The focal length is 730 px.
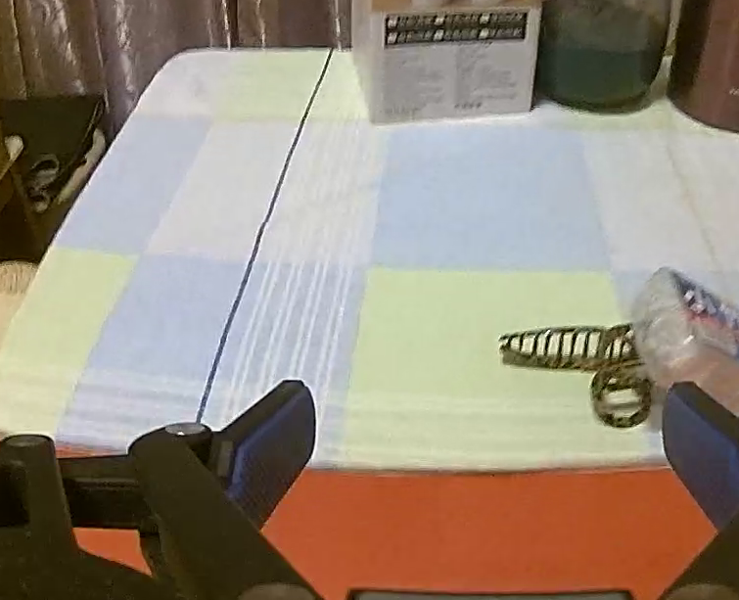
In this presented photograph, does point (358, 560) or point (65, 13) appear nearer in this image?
point (358, 560)

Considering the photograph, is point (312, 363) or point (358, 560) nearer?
point (358, 560)

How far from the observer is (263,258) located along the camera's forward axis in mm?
447

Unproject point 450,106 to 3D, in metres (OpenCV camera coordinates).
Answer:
(0.062, -0.151, 0.555)

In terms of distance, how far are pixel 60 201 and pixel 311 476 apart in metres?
1.19

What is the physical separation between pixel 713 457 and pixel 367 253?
13.64 inches

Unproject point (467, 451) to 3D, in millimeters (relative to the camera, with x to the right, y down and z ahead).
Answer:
(45, 72, 340)

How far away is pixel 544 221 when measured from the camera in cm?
46.6

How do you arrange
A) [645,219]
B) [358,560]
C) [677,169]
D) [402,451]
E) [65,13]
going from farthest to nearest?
[65,13]
[677,169]
[645,219]
[402,451]
[358,560]

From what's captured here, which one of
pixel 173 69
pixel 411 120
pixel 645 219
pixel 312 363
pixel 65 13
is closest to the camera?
pixel 312 363

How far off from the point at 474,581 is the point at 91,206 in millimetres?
360

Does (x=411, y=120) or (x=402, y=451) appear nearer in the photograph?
(x=402, y=451)

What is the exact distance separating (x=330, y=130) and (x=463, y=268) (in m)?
0.18

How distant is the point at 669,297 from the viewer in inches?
12.44

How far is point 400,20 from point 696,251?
0.869 feet

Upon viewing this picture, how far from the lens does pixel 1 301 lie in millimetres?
828

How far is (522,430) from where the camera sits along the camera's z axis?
13.66 inches

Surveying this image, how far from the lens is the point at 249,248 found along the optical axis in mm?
455

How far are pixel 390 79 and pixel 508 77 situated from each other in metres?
0.09

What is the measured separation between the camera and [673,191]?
48.6cm

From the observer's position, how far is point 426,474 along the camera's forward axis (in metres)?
0.34

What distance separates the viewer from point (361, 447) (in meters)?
0.34

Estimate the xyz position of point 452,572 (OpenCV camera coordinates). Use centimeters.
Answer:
(3.2, 11.7, 29.6)
